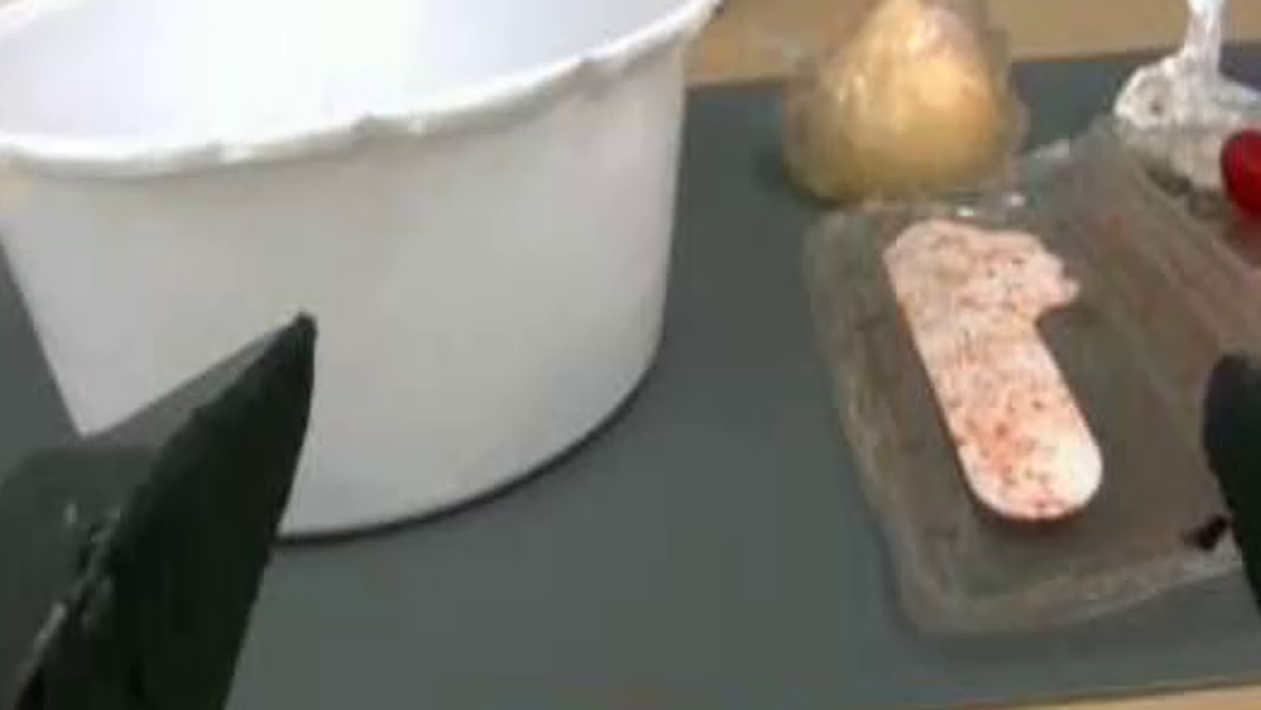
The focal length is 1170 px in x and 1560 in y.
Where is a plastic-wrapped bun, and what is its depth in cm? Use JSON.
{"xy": [909, 109], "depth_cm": 44.4}
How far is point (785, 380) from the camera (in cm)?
36.8
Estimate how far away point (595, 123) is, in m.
0.298
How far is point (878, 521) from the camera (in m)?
0.308
